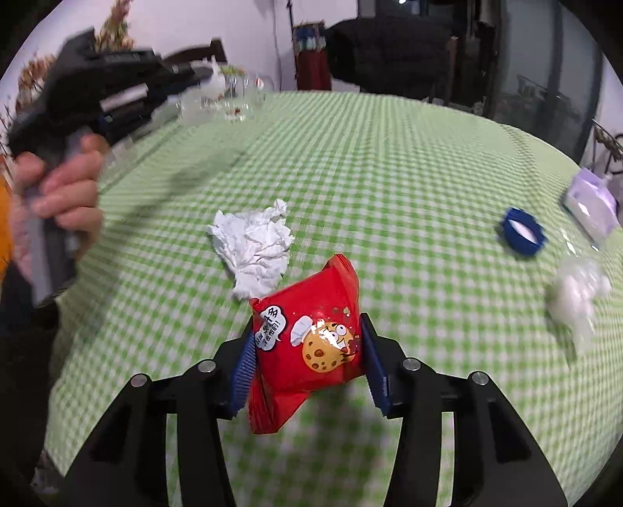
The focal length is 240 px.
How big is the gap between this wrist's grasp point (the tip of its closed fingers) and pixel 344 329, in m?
0.032

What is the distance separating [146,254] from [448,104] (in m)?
1.128

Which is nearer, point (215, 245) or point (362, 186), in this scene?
point (215, 245)

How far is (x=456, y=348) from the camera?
11.8cm

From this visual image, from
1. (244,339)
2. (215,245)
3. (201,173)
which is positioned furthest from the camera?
(201,173)

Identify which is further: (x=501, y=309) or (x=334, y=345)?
(x=501, y=309)

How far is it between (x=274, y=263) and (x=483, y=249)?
0.545 feet

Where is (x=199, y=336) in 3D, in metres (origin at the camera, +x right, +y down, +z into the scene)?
(-0.071, 0.050, 0.138)

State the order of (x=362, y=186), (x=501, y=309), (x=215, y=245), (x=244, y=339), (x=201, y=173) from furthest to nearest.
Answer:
1. (x=201, y=173)
2. (x=362, y=186)
3. (x=215, y=245)
4. (x=501, y=309)
5. (x=244, y=339)

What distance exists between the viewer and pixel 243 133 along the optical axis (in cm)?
32.8

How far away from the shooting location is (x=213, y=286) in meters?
0.160

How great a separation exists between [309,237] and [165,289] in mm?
121

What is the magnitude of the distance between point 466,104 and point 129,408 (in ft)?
12.094

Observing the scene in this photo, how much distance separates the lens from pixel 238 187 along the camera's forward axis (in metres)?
0.231

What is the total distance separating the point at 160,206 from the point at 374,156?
0.827 feet

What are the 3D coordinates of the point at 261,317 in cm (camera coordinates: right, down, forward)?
(-2.3, 2.7, 10.9)

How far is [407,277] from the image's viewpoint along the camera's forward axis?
0.152 metres

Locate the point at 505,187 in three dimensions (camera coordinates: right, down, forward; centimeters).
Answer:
(23.5, -8.6, 20.7)

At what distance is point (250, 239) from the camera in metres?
0.179

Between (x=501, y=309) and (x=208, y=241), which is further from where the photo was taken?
(x=208, y=241)

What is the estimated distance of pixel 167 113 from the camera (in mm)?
477

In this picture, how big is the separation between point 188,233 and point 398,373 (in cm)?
19.9

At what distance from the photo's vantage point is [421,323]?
0.131 m

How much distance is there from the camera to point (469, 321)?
127 mm

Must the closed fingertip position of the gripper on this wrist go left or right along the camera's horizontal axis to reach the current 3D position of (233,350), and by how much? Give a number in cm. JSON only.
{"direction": "left", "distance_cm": 3.1}

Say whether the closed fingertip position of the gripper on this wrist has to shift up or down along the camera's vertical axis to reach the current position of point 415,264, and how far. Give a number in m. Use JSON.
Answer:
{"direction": "up", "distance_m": 0.033}

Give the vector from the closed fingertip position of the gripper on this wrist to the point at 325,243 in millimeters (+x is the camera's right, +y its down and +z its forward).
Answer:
(10, -48, 46)
